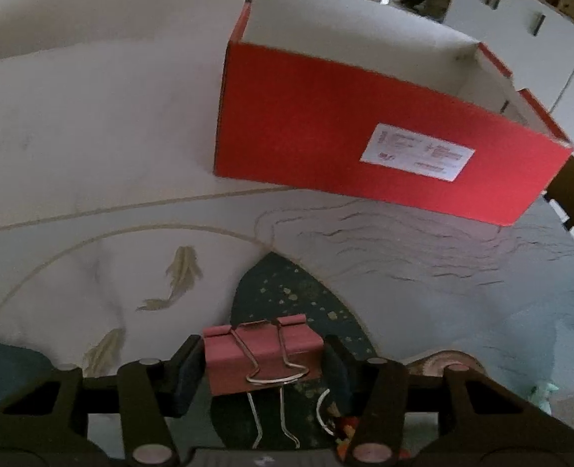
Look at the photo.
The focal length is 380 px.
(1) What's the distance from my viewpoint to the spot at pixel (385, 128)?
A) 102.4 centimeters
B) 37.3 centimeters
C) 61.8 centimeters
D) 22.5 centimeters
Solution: D)
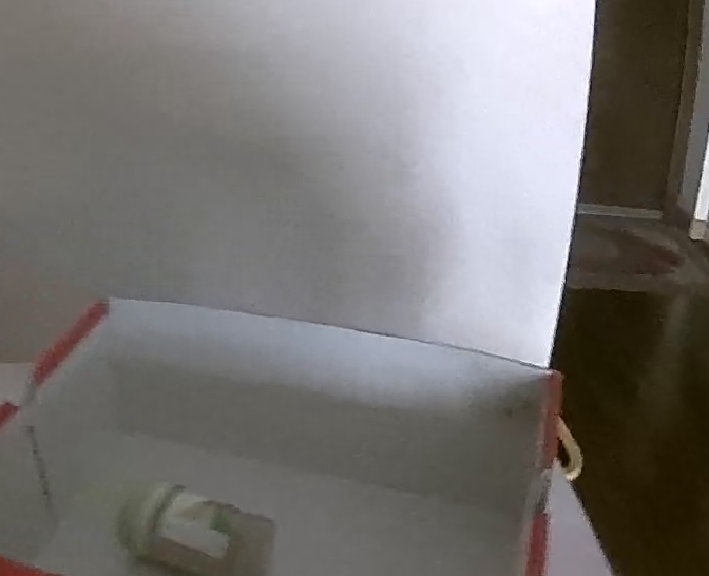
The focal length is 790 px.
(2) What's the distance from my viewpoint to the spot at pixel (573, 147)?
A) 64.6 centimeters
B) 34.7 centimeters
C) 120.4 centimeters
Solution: C)
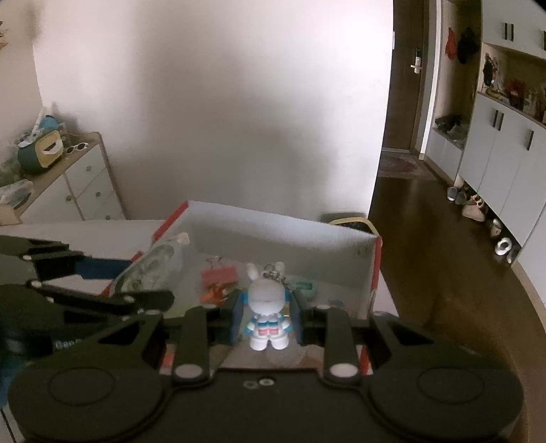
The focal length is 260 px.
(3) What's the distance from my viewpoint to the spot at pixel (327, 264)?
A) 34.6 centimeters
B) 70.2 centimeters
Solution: A)
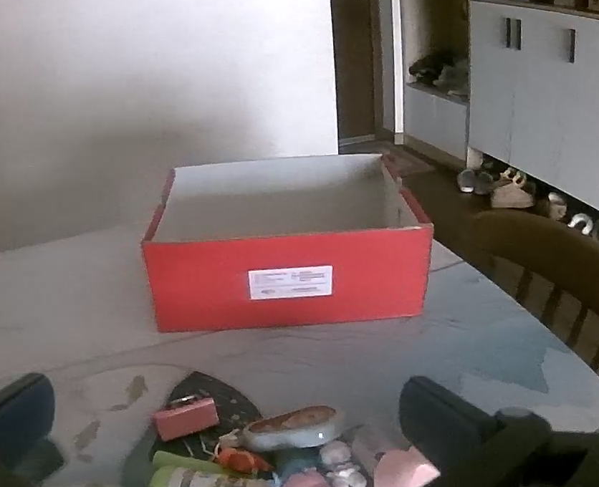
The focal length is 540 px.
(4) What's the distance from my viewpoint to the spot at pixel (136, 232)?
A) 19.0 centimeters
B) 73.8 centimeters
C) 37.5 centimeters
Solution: B)
